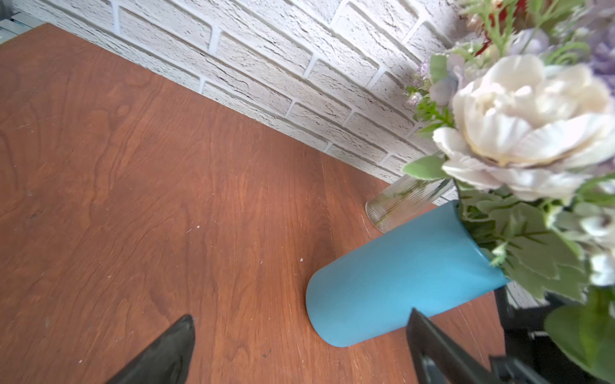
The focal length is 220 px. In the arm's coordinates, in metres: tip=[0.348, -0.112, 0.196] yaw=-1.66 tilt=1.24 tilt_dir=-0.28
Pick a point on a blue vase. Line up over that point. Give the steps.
Blue vase: at (423, 268)
Where the gripper would land: (211, 371)
Error right in the image ≈ 0.130 m
Error up in the image ≈ 0.058 m
Image right, in the arm's axes = (cos(yaw), sin(yaw)) = (cos(-1.66), sin(-1.66)) = (-0.089, -0.996)
Image up, in the arm's axes = (-sin(yaw), cos(yaw)) = (0.996, -0.089)
Move = error right * image right + error up * image up = 0.130 * (-0.089, -0.996) + 0.058 * (0.996, -0.089) = (0.046, -0.135) m
New position = tip + move = (0.348, -0.112) + (0.046, -0.135) = (0.394, -0.247) m
Length of the move = sqrt(0.046^2 + (-0.135)^2) = 0.143 m
Already lined up (within 0.02 m)? 0.143 >= 0.02, so no
